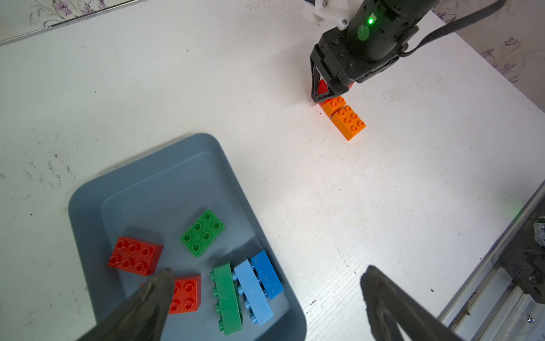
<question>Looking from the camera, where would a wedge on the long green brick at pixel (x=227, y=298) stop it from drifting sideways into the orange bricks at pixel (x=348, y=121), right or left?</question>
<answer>Right</answer>
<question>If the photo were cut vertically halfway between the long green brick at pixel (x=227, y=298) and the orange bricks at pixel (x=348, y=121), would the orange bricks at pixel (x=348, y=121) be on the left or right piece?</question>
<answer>Right</answer>
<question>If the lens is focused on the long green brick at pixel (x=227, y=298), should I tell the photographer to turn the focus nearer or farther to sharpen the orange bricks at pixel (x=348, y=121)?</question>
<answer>Farther</answer>
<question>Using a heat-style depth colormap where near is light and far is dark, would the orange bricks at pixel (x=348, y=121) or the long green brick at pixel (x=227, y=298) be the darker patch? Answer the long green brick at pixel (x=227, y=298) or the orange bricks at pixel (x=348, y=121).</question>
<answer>The orange bricks</answer>
